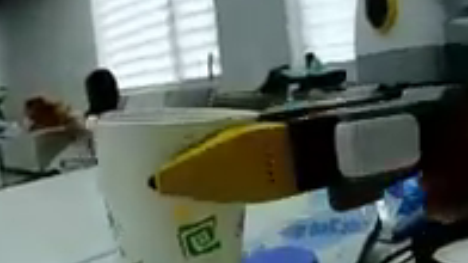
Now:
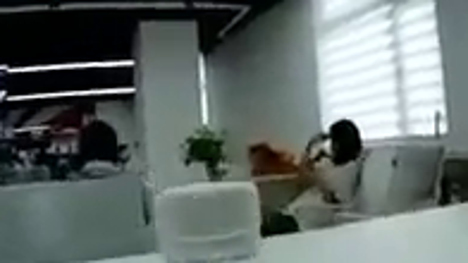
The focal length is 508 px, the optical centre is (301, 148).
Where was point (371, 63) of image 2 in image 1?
[145, 10]
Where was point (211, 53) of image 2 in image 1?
out of view
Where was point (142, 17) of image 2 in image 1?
out of view
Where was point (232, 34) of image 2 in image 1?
out of view
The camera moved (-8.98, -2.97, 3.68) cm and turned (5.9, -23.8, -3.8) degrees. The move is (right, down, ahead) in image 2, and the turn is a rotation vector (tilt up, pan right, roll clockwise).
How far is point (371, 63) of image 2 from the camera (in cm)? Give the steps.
Match in image 1: (145, 10)
Lens distortion: too large to triangulate
Depth ≈ 433.3 cm
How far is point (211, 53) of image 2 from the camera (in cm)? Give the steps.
Match in image 1: out of view, so can't triangulate
Depth ≈ 588.4 cm
